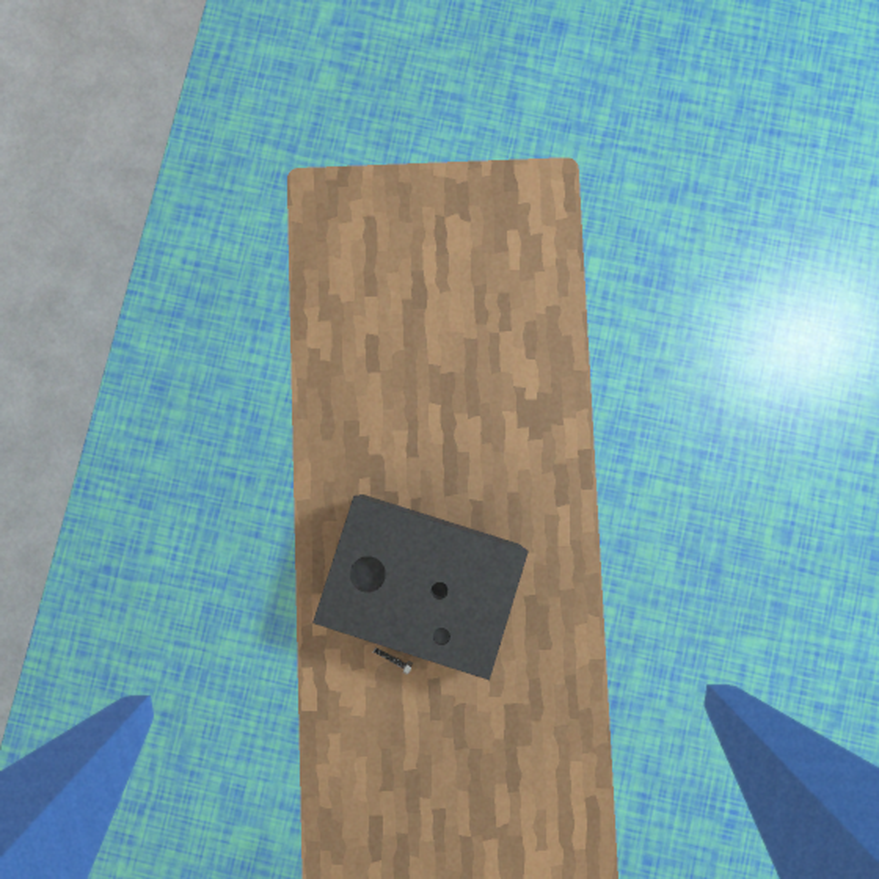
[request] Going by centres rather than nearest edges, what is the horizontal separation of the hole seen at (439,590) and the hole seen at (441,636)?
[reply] 0.028m
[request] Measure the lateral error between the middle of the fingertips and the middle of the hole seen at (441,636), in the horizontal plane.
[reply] 0.061m
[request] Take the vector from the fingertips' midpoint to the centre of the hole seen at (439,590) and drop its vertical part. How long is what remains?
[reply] 0.033m
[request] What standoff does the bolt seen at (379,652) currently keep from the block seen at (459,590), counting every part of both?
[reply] 0.013m
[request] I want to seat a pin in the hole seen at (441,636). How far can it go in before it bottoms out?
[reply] 0.004m
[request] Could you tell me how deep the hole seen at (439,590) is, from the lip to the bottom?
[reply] 0.011m
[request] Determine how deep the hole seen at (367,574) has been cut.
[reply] 0.010m
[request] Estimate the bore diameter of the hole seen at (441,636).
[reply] 0.011m
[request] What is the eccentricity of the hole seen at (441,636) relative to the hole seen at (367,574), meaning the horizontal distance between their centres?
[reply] 0.059m
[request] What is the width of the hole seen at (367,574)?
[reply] 0.022m
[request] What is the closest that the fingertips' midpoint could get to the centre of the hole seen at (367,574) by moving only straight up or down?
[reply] 0.050m
